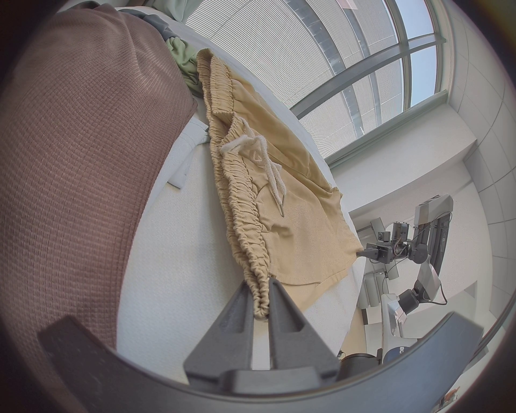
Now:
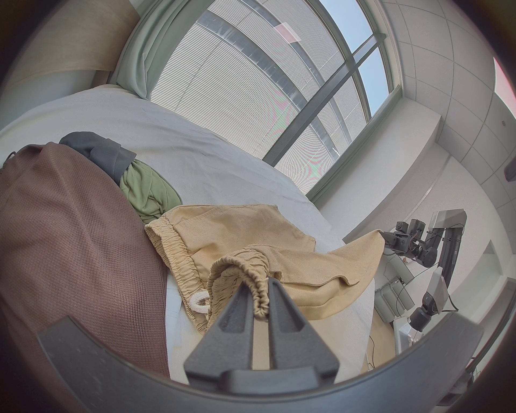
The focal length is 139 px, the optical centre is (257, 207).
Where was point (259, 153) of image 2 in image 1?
[286, 103]
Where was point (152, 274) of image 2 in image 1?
[179, 97]
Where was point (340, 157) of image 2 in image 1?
[364, 134]
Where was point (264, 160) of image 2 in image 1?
[291, 110]
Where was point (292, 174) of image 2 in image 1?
[313, 135]
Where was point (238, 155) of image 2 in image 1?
[266, 94]
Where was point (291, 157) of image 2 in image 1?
[317, 118]
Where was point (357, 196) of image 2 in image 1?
[370, 178]
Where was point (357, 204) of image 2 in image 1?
[368, 186]
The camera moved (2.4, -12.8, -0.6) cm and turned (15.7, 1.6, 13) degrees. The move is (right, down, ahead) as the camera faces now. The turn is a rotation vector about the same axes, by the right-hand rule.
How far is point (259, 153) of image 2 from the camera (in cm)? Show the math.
In image 1: (286, 103)
Lens distortion: too large to triangulate
Depth by eye ≈ 148.3 cm
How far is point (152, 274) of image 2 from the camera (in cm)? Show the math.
In image 1: (179, 97)
Lens distortion: too large to triangulate
Depth by eye ≈ 12.3 cm
